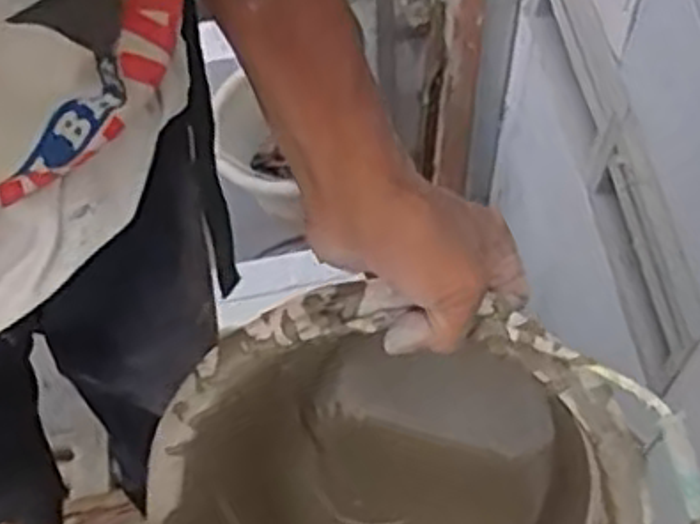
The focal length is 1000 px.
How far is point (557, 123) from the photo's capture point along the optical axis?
1.400 meters

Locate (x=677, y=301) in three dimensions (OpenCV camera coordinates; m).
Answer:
(0.340, 0.042, 1.025)

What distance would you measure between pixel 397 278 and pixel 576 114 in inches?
34.59

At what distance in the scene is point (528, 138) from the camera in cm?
154.5

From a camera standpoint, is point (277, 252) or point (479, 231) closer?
point (479, 231)

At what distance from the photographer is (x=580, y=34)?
1.262 metres

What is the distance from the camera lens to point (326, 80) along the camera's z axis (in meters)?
0.485

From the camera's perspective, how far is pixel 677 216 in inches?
39.60

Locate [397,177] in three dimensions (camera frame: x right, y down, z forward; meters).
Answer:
(0.024, -0.041, 0.496)

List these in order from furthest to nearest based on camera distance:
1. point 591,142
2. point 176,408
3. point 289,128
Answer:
point 591,142
point 176,408
point 289,128

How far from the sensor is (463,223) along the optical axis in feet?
1.695

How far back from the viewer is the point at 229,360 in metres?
0.572

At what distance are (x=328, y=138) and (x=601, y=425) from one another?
21.3 cm

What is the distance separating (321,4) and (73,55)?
0.137m

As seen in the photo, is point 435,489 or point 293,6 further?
point 435,489

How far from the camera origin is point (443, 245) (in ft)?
1.622

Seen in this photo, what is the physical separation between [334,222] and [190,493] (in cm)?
21.3

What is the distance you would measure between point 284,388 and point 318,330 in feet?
0.433

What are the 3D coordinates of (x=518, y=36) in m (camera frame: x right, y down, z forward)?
(0.256, -0.341, 1.541)

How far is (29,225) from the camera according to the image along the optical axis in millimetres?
444

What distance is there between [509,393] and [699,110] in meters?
0.358

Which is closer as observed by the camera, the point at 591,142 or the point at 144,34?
the point at 144,34

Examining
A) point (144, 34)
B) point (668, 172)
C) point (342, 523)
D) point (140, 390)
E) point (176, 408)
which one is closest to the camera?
point (144, 34)
